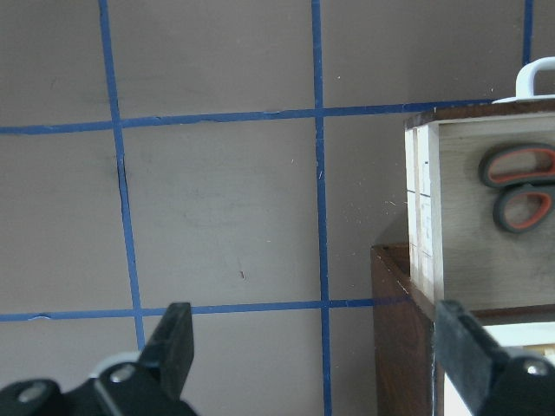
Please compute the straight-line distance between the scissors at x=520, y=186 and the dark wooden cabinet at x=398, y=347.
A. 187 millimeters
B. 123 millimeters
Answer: A.
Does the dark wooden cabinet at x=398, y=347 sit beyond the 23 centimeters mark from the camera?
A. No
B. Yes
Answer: B.
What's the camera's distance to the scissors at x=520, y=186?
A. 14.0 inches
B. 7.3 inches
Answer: A.
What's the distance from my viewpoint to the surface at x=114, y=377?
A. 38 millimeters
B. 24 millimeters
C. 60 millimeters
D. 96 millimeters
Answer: D.
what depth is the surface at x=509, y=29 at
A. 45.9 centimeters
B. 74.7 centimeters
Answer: A.
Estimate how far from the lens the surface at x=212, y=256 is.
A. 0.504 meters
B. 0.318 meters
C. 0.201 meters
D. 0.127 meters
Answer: A.
